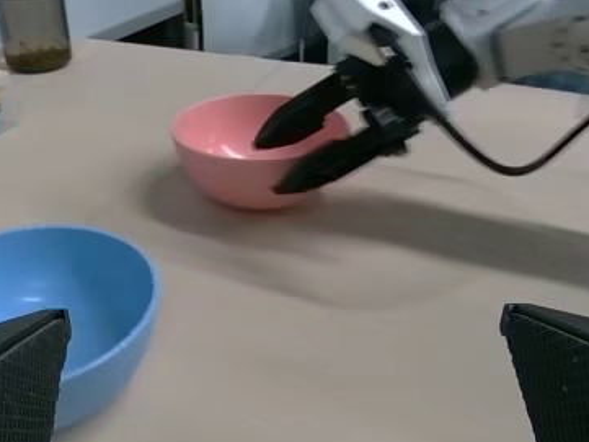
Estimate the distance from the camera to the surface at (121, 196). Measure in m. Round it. ~0.49 meters
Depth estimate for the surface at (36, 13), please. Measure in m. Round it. ~0.73 meters
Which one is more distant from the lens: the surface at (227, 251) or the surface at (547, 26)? the surface at (227, 251)
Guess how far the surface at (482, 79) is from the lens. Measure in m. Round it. ~0.40 meters
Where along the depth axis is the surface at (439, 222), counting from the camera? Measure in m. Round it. ~0.46 meters
